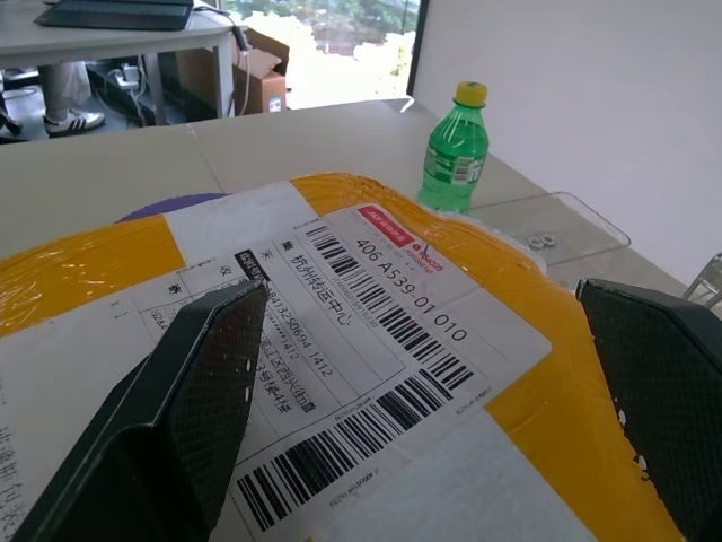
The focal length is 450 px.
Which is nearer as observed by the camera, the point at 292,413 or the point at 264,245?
the point at 292,413

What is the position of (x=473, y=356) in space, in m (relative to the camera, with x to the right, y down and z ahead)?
(0.029, 0.021, 0.110)

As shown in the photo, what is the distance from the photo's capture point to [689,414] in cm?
6.6

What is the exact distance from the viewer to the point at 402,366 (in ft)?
0.350

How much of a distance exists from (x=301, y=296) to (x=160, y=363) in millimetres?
60

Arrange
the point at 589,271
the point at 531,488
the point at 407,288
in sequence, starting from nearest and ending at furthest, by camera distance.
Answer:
the point at 531,488 < the point at 407,288 < the point at 589,271

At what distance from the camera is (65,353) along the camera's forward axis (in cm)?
10.2

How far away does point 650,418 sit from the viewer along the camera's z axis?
74mm

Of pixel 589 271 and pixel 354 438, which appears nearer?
pixel 354 438

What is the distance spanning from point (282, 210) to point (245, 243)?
20mm

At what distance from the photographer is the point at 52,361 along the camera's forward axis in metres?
0.100

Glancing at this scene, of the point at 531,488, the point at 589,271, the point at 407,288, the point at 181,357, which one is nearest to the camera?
the point at 181,357

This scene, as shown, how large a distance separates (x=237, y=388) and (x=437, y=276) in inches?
2.82

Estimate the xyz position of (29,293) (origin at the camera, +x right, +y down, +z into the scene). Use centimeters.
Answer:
(-8.4, 0.6, 11.3)

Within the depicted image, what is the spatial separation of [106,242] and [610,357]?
133 mm

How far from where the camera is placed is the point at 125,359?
102 mm

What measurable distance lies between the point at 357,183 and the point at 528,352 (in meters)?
0.087

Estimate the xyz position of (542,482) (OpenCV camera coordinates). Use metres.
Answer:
(0.037, 0.042, 0.088)

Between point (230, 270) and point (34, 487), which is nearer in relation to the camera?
point (34, 487)

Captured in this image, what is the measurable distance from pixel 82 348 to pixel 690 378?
0.394ft

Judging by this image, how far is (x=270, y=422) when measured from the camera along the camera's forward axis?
0.094 metres

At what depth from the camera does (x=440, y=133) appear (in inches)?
17.51

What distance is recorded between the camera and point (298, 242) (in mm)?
139
